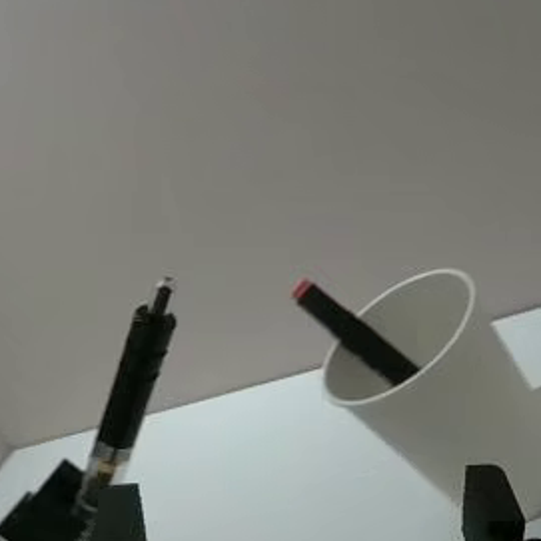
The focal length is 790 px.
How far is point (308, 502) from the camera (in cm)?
53.2
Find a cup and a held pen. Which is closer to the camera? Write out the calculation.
Cup: at (440, 388), depth ≈ 34.7 cm
Held pen: at (132, 374), depth ≈ 21.7 cm
Depths: 21.7 < 34.7
Answer: held pen
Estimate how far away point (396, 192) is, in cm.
50.4
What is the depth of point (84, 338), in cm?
76.3
